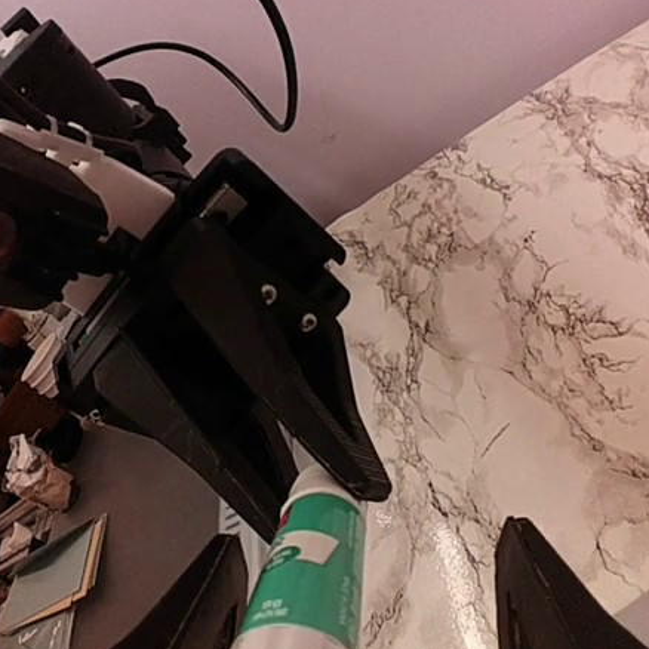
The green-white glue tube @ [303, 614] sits 3.2 centimeters from the gripper's fingertips.
